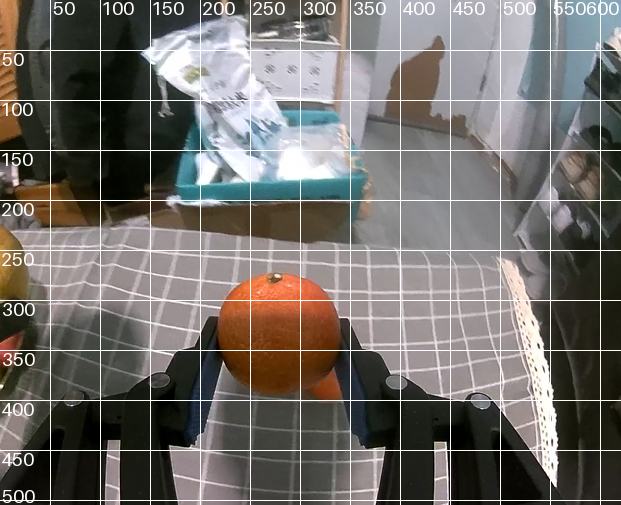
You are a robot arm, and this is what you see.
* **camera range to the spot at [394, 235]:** 94.6 cm
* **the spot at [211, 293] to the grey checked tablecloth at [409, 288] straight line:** 23.9 cm
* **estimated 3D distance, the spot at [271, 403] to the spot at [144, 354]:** 14.6 cm
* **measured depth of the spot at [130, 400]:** 5.8 cm
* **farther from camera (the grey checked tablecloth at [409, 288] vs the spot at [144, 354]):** the grey checked tablecloth at [409, 288]
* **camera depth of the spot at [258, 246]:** 35.6 cm
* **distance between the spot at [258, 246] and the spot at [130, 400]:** 30.2 cm
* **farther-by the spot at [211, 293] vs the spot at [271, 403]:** 6.4 cm
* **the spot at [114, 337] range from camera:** 26.4 cm
